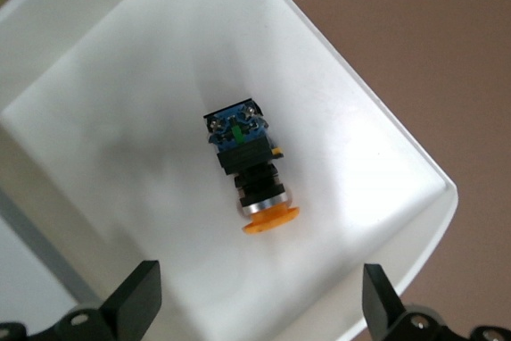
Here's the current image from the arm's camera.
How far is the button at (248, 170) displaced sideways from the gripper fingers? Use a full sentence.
The side-to-side move that centers the gripper on the button at (248, 170) is 1.3cm to the left.
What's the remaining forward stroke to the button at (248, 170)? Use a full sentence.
Along where the gripper points, the separation between its tips and the button at (248, 170) is 5.6cm.
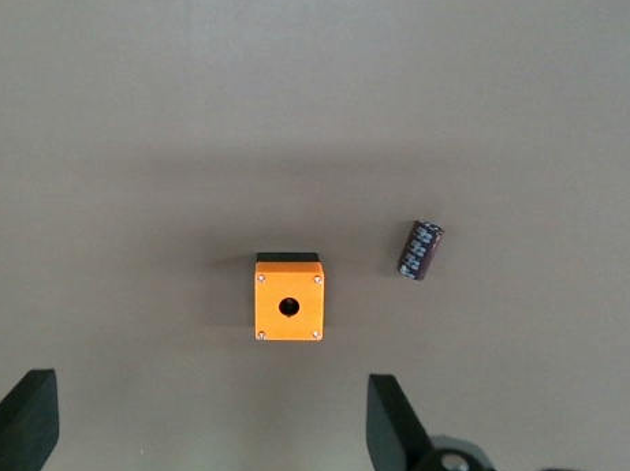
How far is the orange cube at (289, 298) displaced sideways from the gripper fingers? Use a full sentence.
The side-to-side move that centers the gripper on the orange cube at (289, 298) is 5.3cm to the right.
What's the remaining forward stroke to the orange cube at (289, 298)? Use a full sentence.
Along where the gripper points, the separation between its tips and the orange cube at (289, 298) is 38.8cm.
